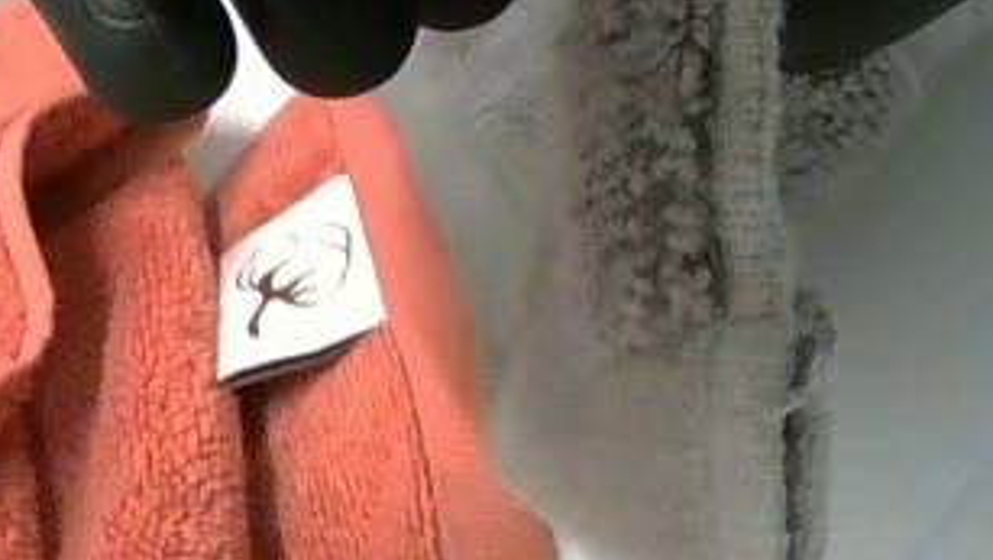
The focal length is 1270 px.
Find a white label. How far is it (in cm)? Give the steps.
Location: (299, 280)
Endpoints: (221, 301), (369, 255)
Span in pixels = √((369 - 221)² + (301 - 255)²) = 155 px
True span ≈ 3.2 cm
Distance = focal length × true span / span in pixels = 1270 × 3.2 / 155 = 26.2 cm
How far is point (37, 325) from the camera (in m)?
0.24
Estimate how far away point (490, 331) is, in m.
0.21
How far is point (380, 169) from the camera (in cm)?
26.4
